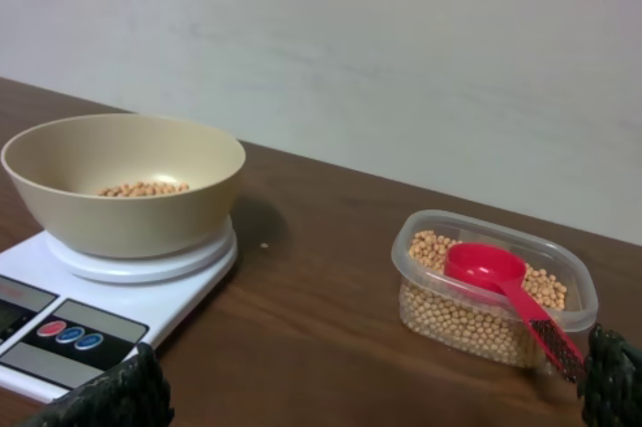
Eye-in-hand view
How far off is the white digital scale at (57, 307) from whoever took this picture in inches? A rough figure will do. Format: JSON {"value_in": 11}
In the photo, does the white digital scale appear to the left of the hand? Format: JSON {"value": true}
Along the gripper's pointing direction, would the scoop at (482, 264) lie beyond a 17 inches advance? Format: JSON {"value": false}
What's the straight-line gap from fingertip to the bowl at (77, 155) in inches? A rough figure will do. Format: JSON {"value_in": 15}
Determine if the scoop at (482, 264) is positioned left of the end effector. Format: JSON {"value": false}
